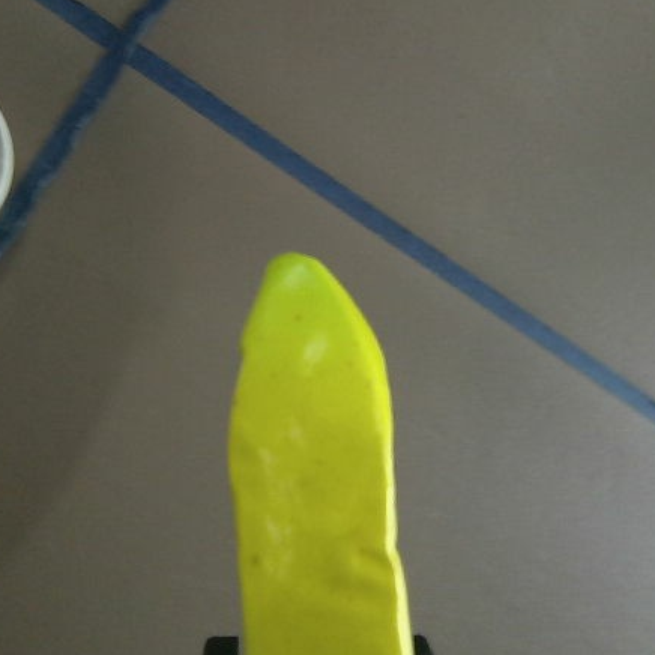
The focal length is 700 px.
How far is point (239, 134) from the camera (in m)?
0.287
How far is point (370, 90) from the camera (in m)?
0.309
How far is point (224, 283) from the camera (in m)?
0.282
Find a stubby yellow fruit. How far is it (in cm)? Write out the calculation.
Position in the image: (313, 463)
Endpoints: (229, 464), (391, 453)
Span in pixels = √((391 − 229)² + (464 − 453)²) = 162 px
True span ≈ 3.8 cm
Depth = focal length × true span ÷ span in pixels = 700 × 3.8 ÷ 162 = 16.4 cm
